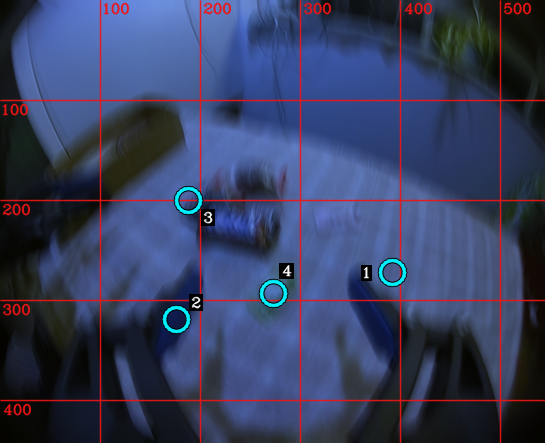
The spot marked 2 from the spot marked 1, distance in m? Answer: 0.190
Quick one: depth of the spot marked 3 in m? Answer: 0.236
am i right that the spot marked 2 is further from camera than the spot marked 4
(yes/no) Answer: no
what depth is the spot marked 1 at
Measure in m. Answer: 0.178
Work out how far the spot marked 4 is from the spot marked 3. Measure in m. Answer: 0.148
